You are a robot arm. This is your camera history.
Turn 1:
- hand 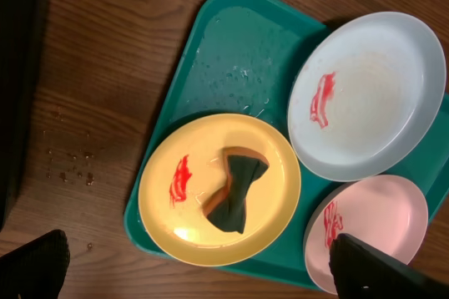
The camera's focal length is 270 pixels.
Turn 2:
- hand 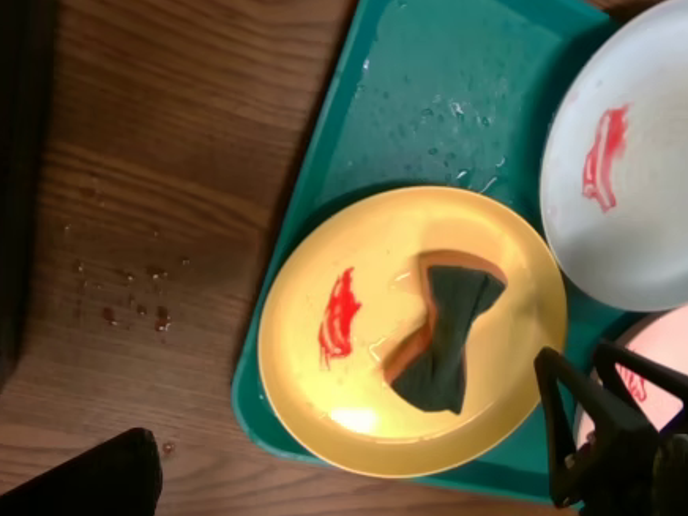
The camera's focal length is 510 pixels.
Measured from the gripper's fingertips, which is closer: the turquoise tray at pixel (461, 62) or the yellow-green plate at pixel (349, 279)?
yellow-green plate

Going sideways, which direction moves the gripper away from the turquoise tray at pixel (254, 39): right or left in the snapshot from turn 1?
left

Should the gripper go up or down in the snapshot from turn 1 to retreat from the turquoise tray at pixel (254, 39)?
down

